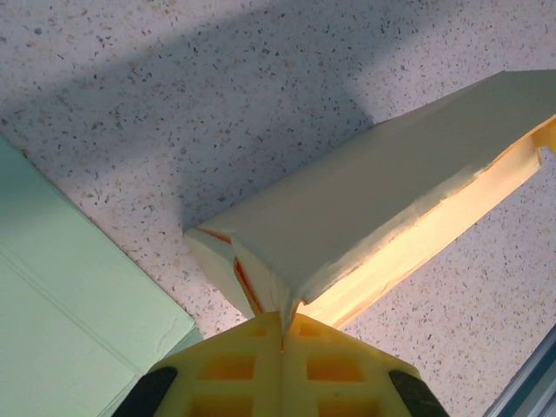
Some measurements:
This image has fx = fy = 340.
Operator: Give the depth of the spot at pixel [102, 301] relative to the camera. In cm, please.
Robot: 17.7 centimetres
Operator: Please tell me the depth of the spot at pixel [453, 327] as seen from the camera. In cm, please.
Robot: 27.6 centimetres
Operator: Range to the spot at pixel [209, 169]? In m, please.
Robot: 0.200 metres
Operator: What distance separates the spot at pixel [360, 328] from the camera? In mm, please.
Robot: 241 millimetres
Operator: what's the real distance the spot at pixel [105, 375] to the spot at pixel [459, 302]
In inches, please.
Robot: 10.3 inches
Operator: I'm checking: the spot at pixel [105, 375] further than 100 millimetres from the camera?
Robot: Yes
